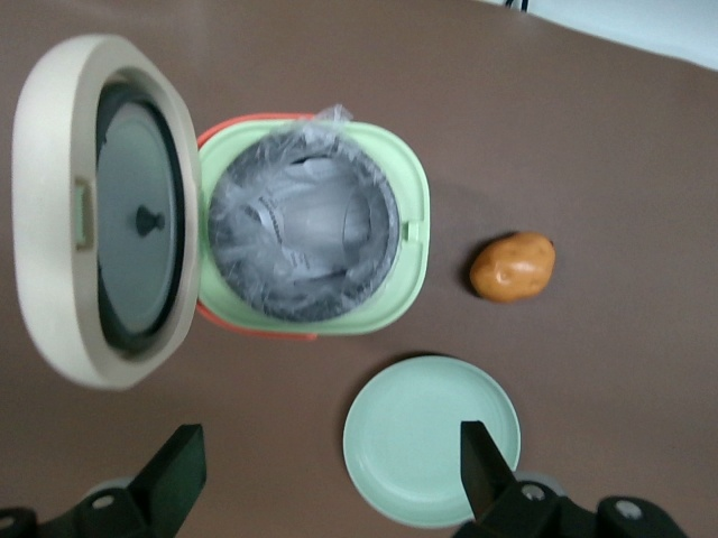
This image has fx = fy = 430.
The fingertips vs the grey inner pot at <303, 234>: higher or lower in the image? lower
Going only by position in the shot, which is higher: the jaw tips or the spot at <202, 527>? the jaw tips
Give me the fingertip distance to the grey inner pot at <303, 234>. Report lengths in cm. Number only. 18.3
